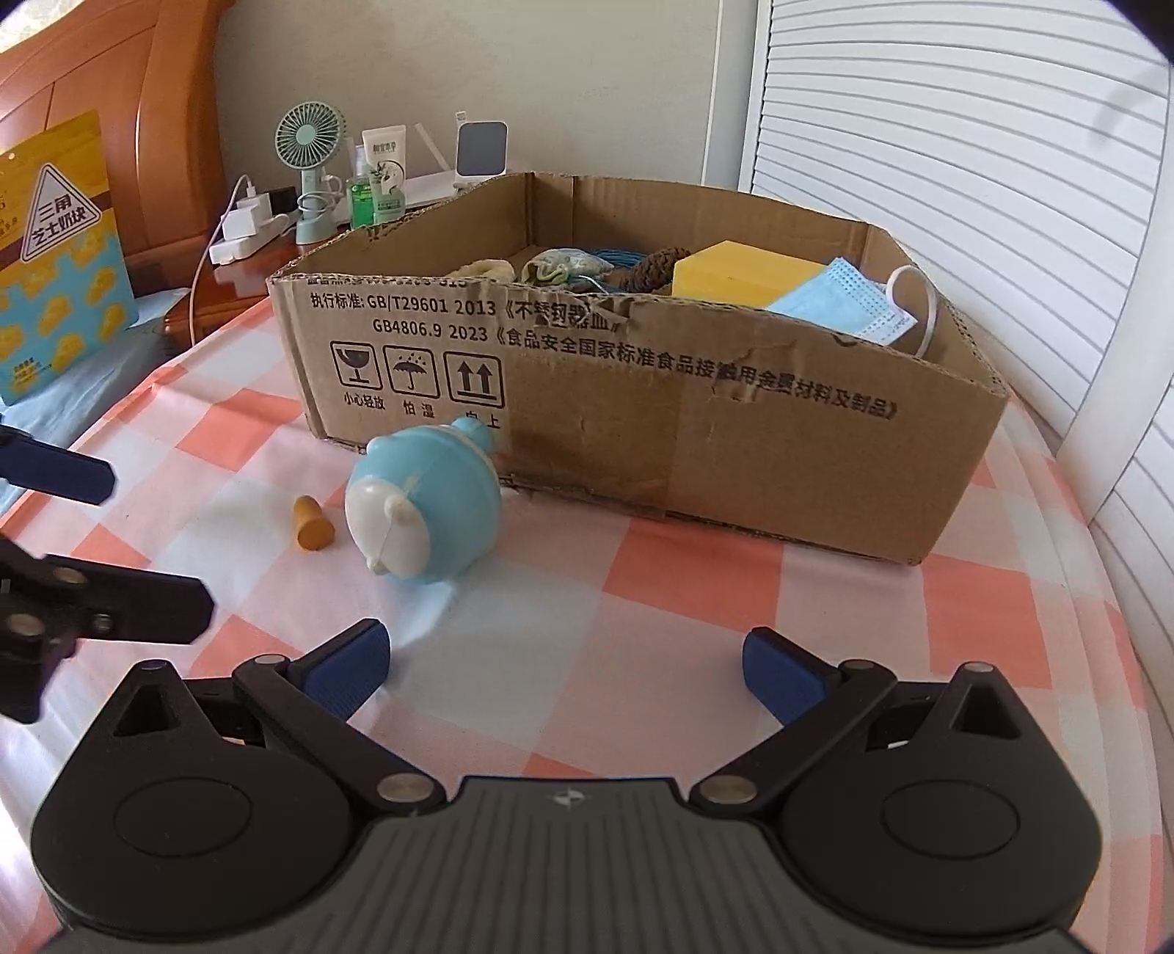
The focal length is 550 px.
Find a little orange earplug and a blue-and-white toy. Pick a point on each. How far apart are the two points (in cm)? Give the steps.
Little orange earplug: at (314, 525), depth: about 17.1 cm
Blue-and-white toy: at (422, 505), depth: about 14.0 cm
Difference across the image: about 4.8 cm
Depth difference = 17.1 - 14.0 = 3.1 cm
Total distance = sqrt(difference across the image^2 + depth difference^2) = sqrt(4.8^2 + 3.1^2) = 5.7 cm
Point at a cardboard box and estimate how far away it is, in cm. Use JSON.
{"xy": [734, 440], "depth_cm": 15.4}
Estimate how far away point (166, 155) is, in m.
0.491
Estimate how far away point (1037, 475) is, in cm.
21.2
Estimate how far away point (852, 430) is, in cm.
13.9
